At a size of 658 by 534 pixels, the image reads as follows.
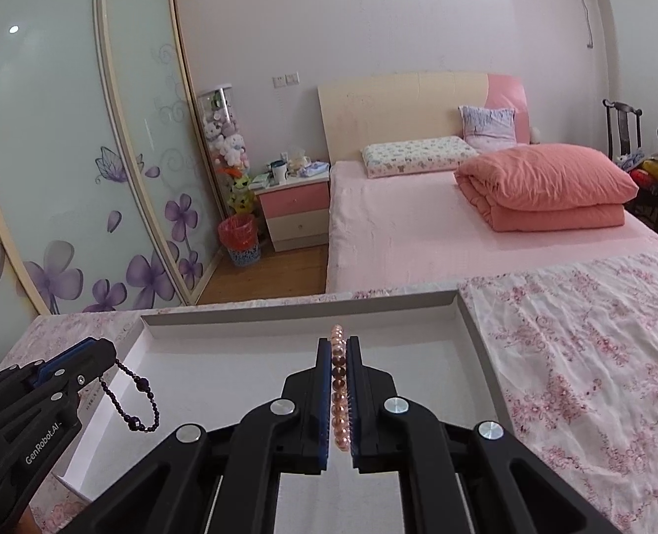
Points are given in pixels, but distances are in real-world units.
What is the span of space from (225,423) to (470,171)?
1265 mm

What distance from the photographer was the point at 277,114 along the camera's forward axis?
1912 millimetres

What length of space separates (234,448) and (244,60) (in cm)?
228.0

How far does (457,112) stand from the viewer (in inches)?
69.04

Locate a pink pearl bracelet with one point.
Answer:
(339, 389)

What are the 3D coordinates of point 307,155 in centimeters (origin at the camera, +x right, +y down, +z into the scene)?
(-15.4, -79.4, 206.1)

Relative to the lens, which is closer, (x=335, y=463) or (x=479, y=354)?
(x=335, y=463)

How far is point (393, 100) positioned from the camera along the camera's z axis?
5.788ft

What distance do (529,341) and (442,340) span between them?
0.261 feet

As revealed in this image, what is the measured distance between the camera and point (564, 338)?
204mm

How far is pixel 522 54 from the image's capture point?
1.516 m

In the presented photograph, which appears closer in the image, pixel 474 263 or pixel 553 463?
pixel 553 463

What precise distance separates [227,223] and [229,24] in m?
1.465

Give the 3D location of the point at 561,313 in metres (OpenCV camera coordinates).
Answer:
(0.223, 0.045, 0.227)

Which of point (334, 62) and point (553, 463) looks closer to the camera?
point (553, 463)

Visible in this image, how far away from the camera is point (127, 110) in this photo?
116.0cm

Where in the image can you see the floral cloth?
(611, 370)

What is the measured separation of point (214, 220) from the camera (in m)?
2.136

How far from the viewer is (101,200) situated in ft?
3.461
